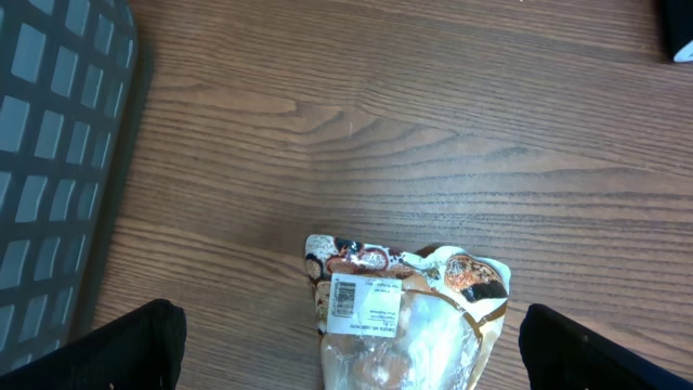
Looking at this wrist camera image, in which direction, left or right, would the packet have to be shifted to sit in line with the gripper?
left
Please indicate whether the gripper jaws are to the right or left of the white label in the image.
left
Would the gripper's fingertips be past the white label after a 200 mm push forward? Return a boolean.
true
